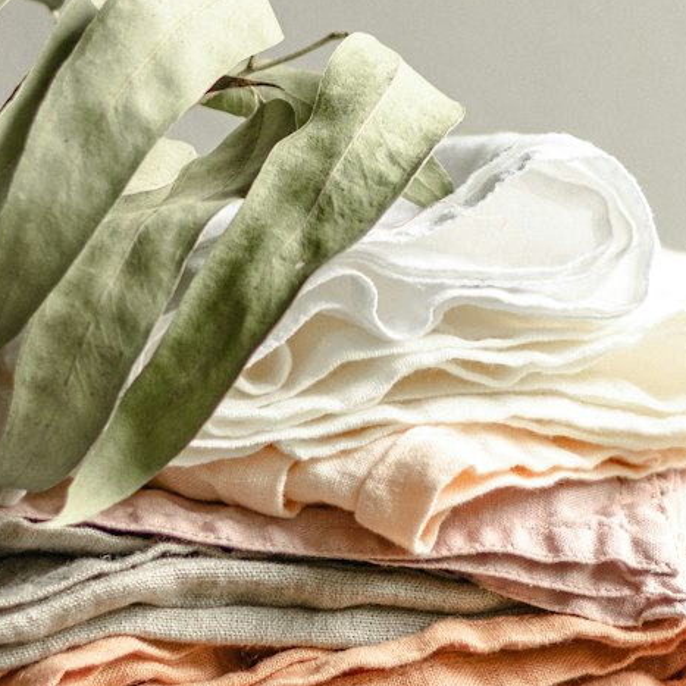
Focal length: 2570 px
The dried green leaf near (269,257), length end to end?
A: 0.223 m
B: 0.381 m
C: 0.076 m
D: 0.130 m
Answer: D
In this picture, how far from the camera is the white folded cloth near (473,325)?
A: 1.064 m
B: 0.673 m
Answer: B
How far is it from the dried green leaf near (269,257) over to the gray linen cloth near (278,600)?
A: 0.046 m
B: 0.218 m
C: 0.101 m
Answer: C
